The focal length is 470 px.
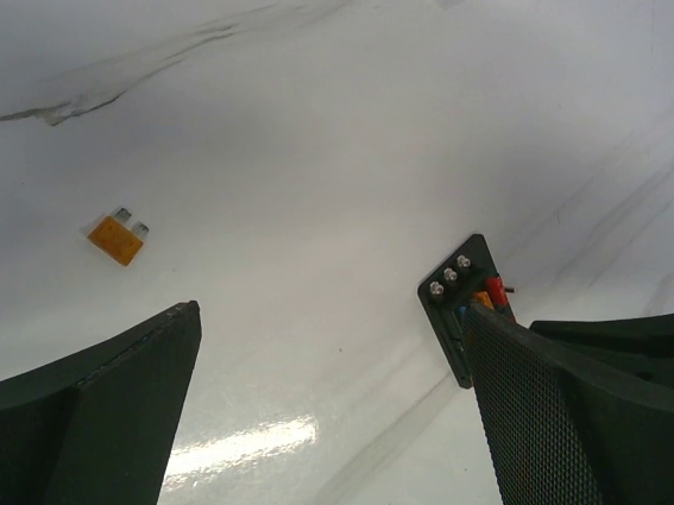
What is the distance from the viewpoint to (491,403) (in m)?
0.12

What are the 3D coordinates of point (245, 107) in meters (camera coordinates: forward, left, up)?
(0.223, 0.044, 0.070)

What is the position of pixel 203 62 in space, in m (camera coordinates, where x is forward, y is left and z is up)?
(0.211, 0.061, 0.087)

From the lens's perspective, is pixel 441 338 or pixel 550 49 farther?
pixel 550 49

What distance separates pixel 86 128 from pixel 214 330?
10.2 centimetres

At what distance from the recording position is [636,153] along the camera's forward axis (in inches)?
18.48

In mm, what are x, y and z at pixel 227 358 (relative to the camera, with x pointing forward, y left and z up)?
(221, 52, -50)

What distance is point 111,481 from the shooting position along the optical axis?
0.10m

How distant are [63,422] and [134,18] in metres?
0.17

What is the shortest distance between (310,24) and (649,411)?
23.7 centimetres

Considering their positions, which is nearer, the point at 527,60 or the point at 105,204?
the point at 105,204

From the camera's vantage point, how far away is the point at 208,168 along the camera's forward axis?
21.3 cm

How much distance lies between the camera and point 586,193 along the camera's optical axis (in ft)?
1.35

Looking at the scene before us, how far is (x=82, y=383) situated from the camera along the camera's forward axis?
0.287 ft

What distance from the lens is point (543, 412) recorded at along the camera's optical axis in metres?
0.09

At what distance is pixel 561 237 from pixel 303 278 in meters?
0.25

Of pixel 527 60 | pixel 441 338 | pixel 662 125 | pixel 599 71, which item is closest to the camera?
pixel 441 338

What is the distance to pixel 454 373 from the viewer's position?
1.002 ft

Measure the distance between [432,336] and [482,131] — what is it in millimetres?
147

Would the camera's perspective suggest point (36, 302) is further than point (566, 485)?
Yes

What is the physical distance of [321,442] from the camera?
253 millimetres

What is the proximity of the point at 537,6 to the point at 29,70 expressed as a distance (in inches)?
14.01

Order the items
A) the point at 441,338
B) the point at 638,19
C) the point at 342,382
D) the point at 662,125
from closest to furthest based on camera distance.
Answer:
the point at 342,382, the point at 441,338, the point at 638,19, the point at 662,125
